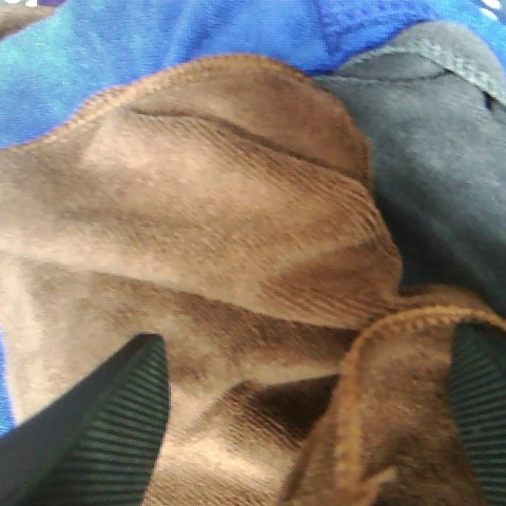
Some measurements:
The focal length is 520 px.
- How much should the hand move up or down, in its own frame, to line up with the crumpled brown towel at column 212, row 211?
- up 32 mm
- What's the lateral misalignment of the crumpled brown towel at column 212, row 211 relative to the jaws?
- left 22 mm
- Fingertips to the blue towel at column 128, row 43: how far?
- 127 mm
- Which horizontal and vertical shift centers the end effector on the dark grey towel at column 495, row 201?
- right 56 mm and up 27 mm
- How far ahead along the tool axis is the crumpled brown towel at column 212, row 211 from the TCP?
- 19 mm
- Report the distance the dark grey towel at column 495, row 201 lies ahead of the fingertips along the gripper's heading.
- 40 mm
